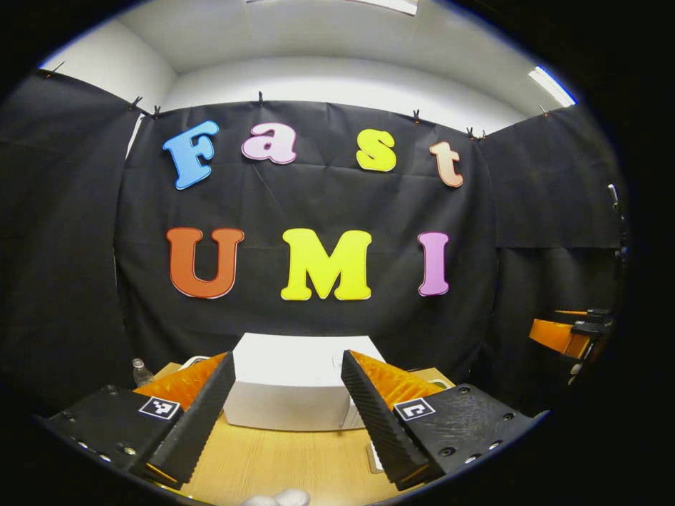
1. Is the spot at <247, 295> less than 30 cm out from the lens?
No.
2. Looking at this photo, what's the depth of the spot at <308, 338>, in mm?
619
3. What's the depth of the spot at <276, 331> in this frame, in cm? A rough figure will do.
76
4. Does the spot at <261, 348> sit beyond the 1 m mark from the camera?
No.
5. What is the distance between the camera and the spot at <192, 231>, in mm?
678
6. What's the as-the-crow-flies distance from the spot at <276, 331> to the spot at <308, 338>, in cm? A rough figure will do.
20
